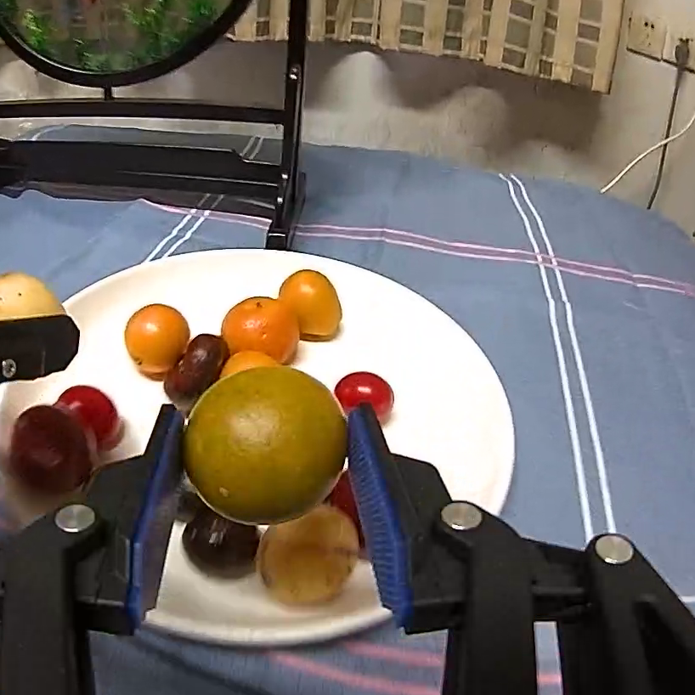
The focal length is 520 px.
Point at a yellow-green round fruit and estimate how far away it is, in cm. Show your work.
Pixel: (265, 438)
Edges: (183, 445), (345, 445)
Span in the image = 345 - 183 = 162 px
True span: about 3.6 cm
Distance = focal length * true span / span in the image = 520 * 3.6 / 162 = 11.6 cm
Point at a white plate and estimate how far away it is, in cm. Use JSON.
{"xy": [449, 420], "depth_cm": 25.3}
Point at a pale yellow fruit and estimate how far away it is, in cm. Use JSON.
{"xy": [5, 296], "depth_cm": 14.9}
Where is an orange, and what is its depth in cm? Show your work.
Pixel: (260, 324)
Edges: (223, 321), (299, 335)
Span in the image = sqrt((299 - 223)^2 + (335 - 321)^2) = 77 px
True span: about 4.2 cm
Distance = focal length * true span / span in the image = 520 * 4.2 / 77 = 28.4 cm
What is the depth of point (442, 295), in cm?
35.4
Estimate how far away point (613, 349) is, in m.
0.295
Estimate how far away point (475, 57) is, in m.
0.853
